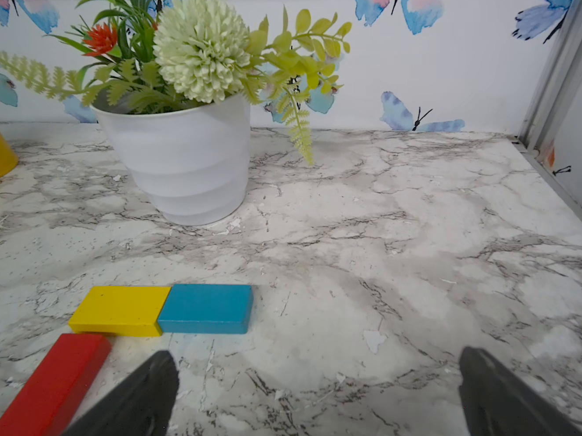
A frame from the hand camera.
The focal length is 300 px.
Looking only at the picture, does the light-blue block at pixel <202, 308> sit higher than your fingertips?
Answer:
Yes.
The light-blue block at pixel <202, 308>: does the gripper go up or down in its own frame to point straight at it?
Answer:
Down.
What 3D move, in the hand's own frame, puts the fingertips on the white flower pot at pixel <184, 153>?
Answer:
Left: 10.1 cm, then up: 1.5 cm, then forward: 15.8 cm.
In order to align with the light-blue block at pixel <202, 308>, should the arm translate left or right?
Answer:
Left.
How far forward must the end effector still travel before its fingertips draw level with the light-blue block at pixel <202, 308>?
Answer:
9.1 cm.
